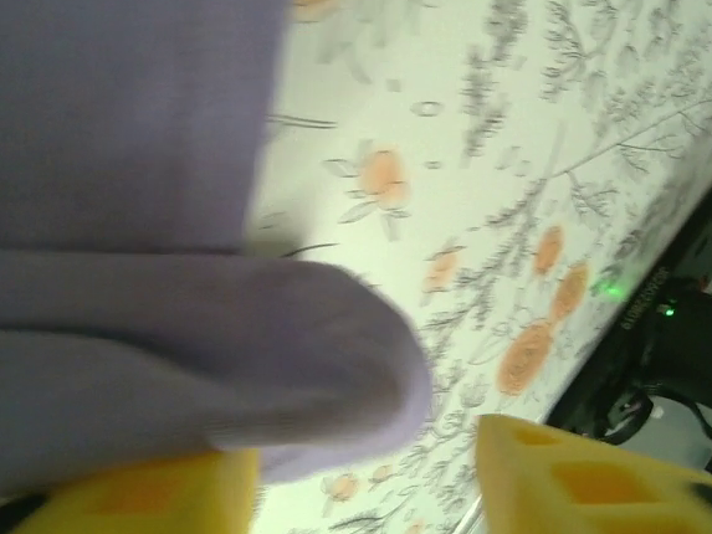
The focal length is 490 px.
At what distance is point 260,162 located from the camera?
115mm

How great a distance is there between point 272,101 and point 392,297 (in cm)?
7.5

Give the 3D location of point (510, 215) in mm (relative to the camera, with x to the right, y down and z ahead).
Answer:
(58, -20, 183)

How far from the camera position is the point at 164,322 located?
9.3 centimetres

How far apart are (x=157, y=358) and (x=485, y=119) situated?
0.122m

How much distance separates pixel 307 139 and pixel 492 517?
9.1cm

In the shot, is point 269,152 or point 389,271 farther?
point 389,271

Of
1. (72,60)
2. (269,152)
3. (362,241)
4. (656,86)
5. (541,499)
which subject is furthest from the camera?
(656,86)

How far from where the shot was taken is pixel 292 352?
0.307ft

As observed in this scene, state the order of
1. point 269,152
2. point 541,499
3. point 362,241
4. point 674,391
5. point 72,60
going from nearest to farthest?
point 541,499 → point 72,60 → point 269,152 → point 362,241 → point 674,391

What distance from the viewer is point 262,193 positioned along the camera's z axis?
0.118m

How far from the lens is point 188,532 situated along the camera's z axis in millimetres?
62

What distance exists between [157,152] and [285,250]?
0.134 ft

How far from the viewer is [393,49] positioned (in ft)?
0.414

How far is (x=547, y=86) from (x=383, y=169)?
7.7 cm

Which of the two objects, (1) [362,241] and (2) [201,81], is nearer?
(2) [201,81]

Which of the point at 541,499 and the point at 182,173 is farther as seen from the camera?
the point at 182,173

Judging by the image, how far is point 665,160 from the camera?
0.250m

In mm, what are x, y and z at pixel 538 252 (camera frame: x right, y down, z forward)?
(78, -6, 205)

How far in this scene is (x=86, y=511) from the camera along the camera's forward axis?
2.42 inches

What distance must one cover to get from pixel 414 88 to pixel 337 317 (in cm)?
7.2

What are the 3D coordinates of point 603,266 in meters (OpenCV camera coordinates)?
(0.128, 0.000, 0.248)

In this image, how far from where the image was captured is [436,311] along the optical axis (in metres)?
0.176
